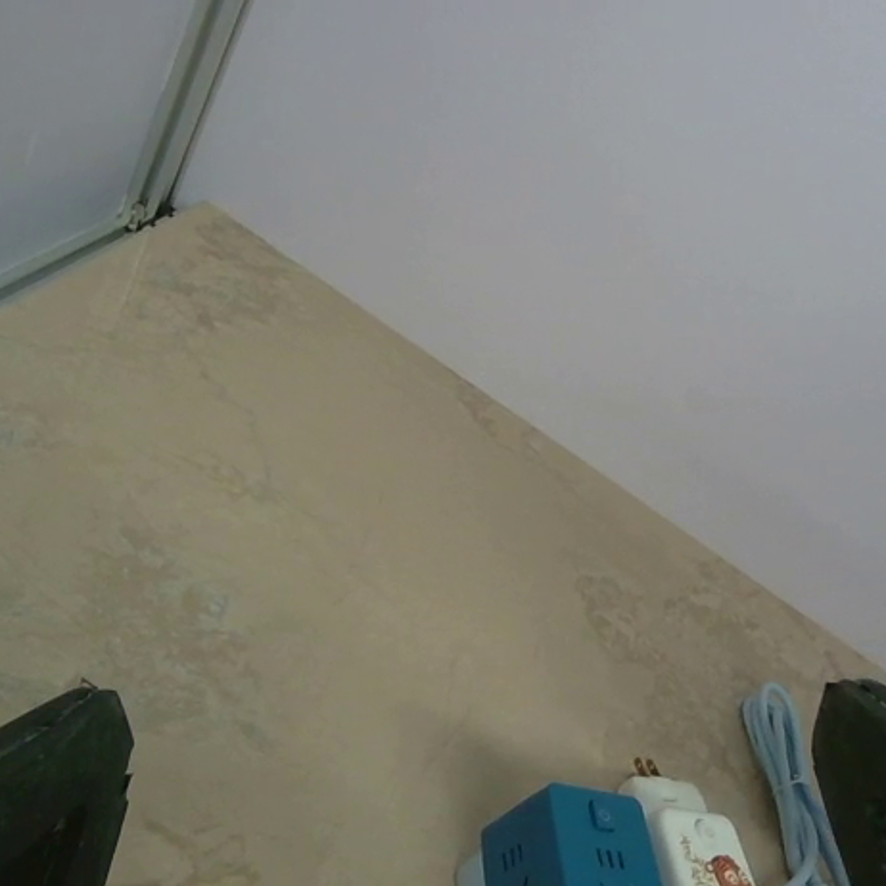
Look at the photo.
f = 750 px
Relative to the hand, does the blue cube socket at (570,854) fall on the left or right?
Right
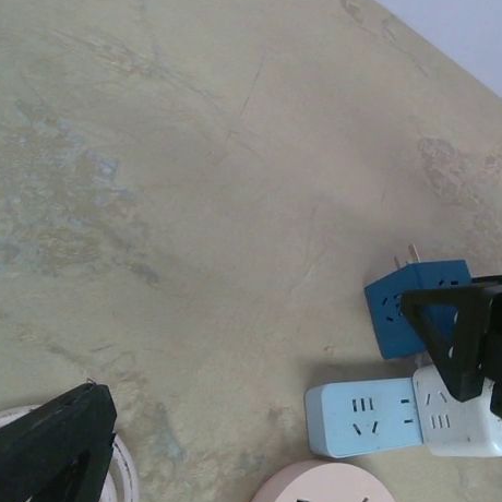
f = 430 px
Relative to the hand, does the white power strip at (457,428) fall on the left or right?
Right
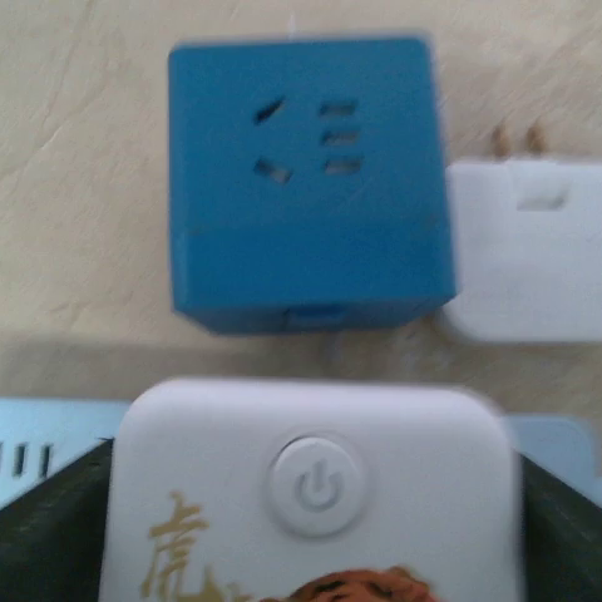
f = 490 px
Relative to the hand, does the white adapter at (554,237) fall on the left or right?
Right
